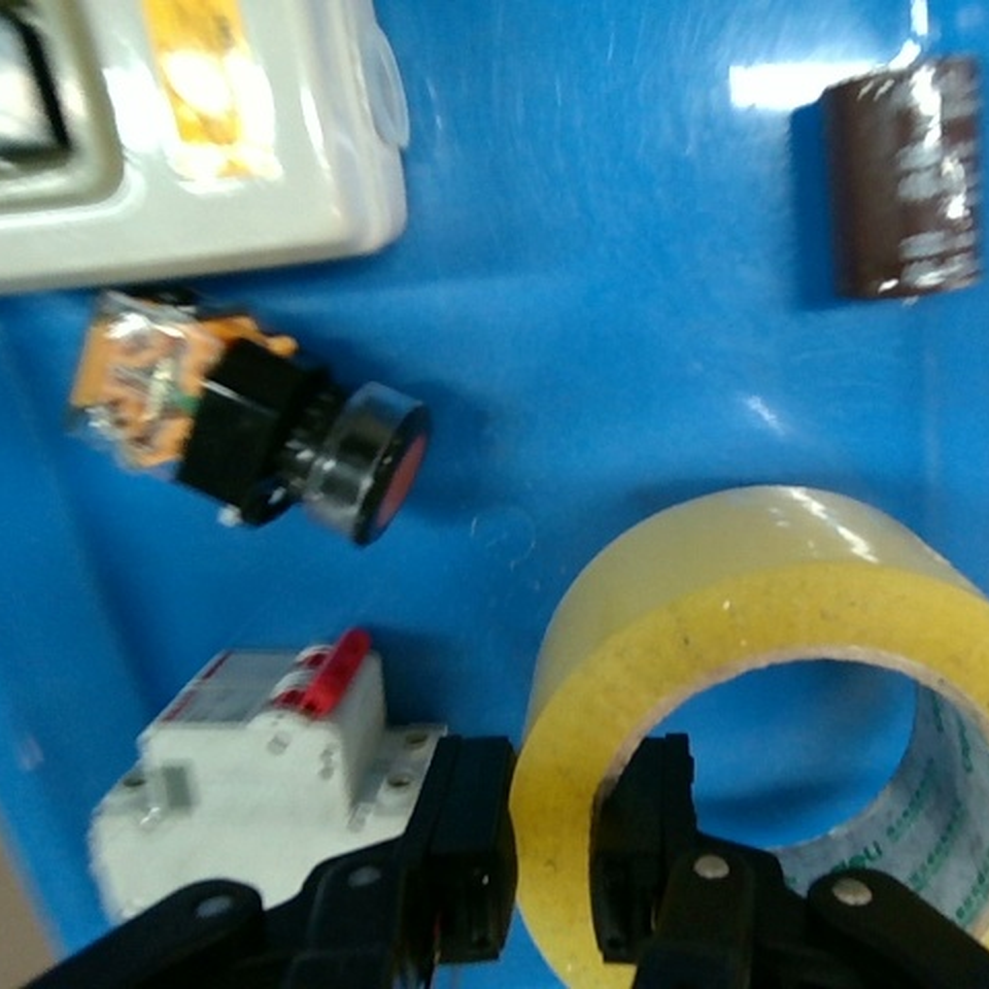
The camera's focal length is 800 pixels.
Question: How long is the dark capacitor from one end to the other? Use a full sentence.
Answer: Along its longest axis, the dark capacitor measures 4.2 centimetres.

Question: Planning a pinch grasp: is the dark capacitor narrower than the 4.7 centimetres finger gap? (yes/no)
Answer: yes

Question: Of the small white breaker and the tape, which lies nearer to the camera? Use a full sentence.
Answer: Between the small white breaker and the tape, the one closer to the camera is the small white breaker.

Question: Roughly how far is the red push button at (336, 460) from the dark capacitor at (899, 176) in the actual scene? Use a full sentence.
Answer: Measured in 3D, the distance from the red push button to the dark capacitor is 12.5 centimetres.

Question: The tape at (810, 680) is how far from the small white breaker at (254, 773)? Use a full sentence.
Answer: Measured in 3D, the distance from the small white breaker to the tape is 14.1 centimetres.

